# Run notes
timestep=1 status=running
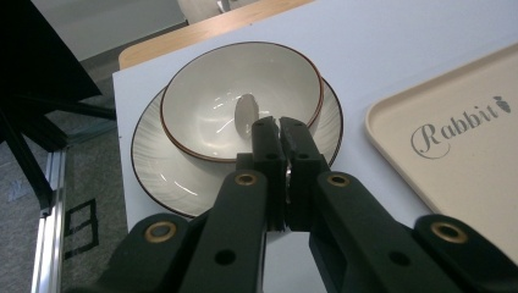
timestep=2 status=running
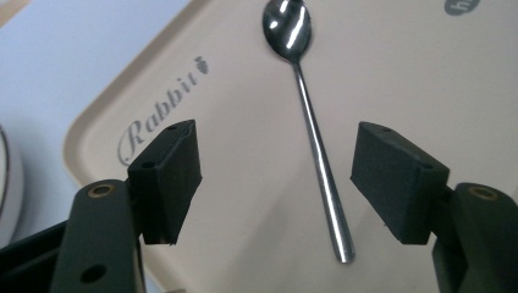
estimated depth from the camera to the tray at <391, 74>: 0.17 metres.
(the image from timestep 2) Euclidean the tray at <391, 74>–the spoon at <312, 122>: 0.06 metres.
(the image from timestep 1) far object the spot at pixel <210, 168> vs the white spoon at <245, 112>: The white spoon at <245, 112>.
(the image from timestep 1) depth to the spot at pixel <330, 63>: 0.30 metres.
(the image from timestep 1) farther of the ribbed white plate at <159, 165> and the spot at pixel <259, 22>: The spot at pixel <259, 22>.
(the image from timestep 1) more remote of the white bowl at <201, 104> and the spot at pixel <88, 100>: The spot at pixel <88, 100>.
